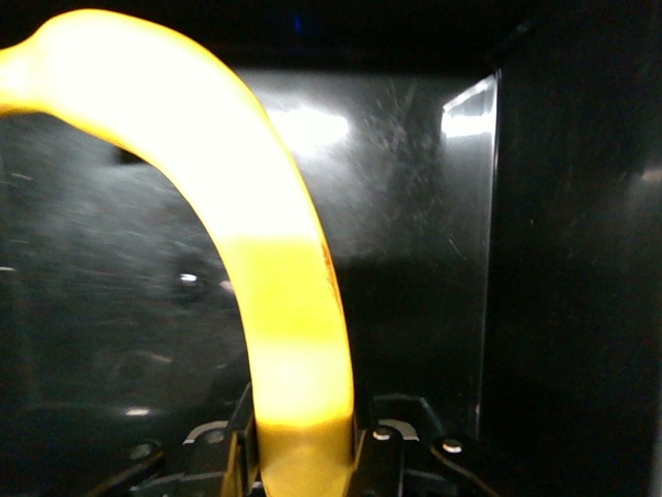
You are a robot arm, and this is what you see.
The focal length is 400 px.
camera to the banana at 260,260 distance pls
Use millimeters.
~110 millimeters
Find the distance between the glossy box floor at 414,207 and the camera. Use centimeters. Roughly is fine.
~19 centimeters
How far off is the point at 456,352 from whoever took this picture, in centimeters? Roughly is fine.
~20 centimeters
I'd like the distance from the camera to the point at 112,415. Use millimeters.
~196 millimeters
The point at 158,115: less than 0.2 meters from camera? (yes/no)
yes
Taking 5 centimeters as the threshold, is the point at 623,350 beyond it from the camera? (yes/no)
yes
